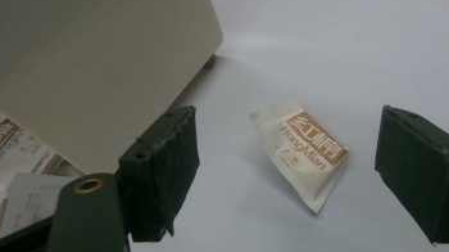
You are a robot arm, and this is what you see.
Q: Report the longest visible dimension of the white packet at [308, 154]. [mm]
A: About 63 mm
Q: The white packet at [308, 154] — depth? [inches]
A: About 6.8 in
